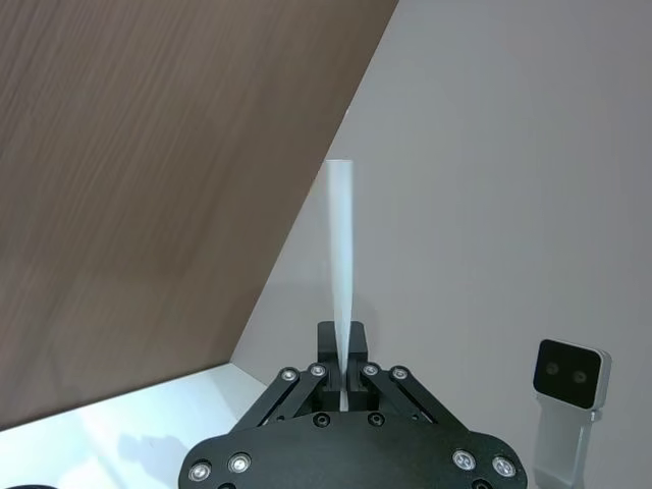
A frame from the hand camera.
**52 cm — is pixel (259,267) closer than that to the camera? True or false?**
False

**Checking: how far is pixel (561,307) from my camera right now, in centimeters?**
Roughly 62.7 cm

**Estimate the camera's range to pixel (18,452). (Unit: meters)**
Roughly 0.409 m

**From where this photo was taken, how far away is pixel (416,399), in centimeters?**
Roughly 14.5 cm

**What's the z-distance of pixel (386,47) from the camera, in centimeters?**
Roughly 76.8 cm

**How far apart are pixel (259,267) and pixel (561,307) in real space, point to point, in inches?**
Roughly 21.1 in

